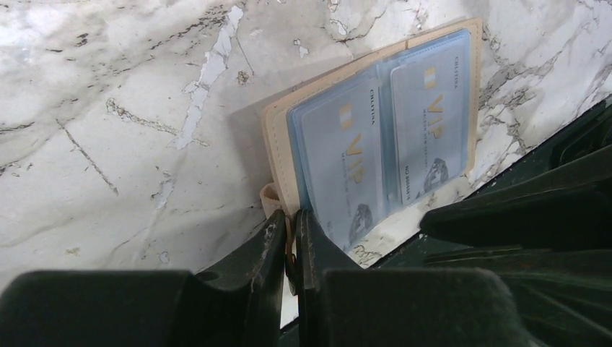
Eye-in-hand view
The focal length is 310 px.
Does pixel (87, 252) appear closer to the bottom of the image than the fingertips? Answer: Yep.
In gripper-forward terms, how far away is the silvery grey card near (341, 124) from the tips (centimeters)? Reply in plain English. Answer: The remaining forward travel before the fingers are even with the silvery grey card near (341, 124) is 4 centimeters.
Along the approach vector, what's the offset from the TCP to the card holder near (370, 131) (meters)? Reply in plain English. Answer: In the pointing direction, the distance still to close between the jaws and the card holder near (370, 131) is 0.04 meters.
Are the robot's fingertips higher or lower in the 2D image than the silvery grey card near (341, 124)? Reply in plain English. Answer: The robot's fingertips are lower in the 2D image.
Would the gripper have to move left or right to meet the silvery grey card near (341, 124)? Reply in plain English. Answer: To grasp the silvery grey card near (341, 124), the jaws have to slide right.
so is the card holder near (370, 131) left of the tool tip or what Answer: nope
